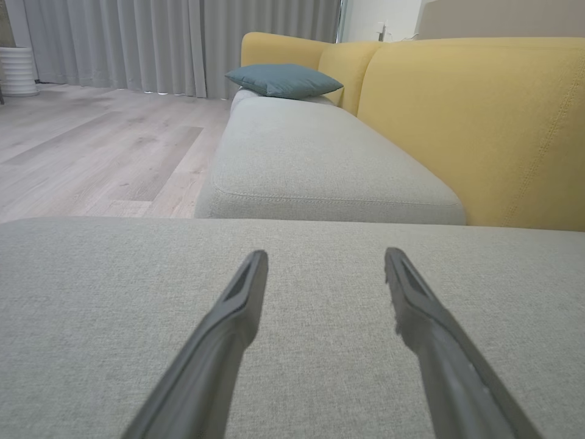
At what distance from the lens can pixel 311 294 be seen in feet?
0.837

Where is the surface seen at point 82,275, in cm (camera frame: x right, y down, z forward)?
(-17.9, 4.9, 26.7)

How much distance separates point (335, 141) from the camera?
0.790m

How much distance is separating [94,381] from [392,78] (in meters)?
1.244

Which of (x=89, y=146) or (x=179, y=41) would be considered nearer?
(x=89, y=146)

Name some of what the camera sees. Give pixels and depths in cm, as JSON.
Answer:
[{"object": "pillow", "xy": [282, 80], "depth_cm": 152.2}, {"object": "sofa", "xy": [513, 121], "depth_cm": 54.6}]

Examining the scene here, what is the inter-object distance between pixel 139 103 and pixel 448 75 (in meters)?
2.721

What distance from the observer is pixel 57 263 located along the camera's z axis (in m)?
0.283

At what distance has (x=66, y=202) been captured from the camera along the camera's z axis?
112.9cm

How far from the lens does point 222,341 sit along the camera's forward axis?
0.239 ft

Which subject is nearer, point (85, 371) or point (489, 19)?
point (85, 371)

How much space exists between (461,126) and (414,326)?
774 mm

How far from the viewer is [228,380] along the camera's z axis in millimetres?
71

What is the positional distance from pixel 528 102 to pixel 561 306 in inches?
17.52

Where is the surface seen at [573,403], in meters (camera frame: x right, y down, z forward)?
(0.190, 0.126, 0.170)

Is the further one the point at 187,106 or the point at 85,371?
the point at 187,106

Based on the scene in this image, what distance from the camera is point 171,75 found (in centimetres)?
330.0

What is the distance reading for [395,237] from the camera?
0.363 metres
